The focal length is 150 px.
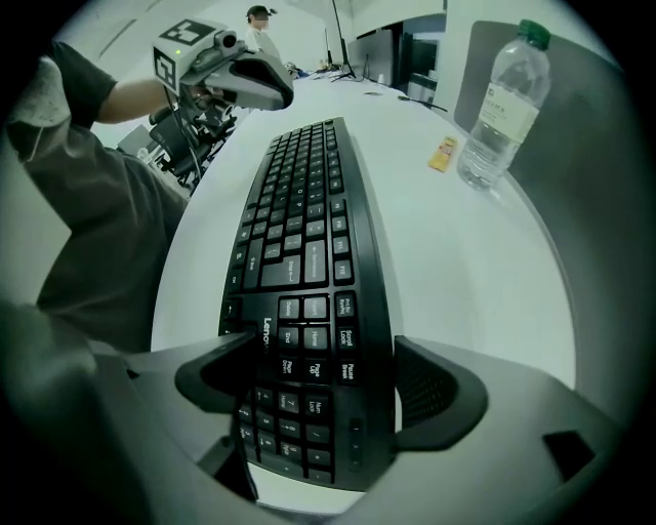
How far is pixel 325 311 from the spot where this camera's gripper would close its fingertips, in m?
0.02

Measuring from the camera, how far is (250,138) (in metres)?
0.32

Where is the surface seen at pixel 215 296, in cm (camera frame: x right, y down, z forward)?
(-13.9, 4.5, 16.5)

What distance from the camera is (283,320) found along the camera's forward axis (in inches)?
4.30

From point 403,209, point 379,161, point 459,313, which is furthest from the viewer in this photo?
point 379,161

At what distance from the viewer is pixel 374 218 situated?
0.490ft

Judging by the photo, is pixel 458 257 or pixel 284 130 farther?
pixel 284 130

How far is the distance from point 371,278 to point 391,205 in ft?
0.29

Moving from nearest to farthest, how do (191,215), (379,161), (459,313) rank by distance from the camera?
(459,313)
(379,161)
(191,215)

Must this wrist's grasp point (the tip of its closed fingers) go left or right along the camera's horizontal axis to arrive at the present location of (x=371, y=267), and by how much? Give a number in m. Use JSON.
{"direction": "right", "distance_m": 0.039}

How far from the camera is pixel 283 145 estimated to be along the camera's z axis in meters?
0.17

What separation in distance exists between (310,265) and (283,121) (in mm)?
423

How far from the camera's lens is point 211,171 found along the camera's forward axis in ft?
1.03

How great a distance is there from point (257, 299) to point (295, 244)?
55mm

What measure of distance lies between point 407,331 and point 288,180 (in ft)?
0.58

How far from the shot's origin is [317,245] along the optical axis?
122 millimetres

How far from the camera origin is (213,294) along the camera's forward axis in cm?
16.7

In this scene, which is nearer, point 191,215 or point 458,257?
point 458,257

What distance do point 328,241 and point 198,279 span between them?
20.3 centimetres

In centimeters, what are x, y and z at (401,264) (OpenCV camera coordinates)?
(6.4, 0.3, 12.8)

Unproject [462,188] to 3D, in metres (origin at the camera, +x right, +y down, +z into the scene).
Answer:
(0.158, -0.085, 0.137)

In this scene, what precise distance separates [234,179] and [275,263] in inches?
9.61

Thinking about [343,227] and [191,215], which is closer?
[343,227]

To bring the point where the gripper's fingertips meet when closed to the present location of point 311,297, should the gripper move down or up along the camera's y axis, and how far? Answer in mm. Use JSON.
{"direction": "up", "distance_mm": 26}

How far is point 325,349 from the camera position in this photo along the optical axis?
3.89 inches

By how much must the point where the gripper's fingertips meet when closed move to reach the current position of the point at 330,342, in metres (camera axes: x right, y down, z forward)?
(0.009, 0.004, -0.007)

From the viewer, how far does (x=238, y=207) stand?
214mm
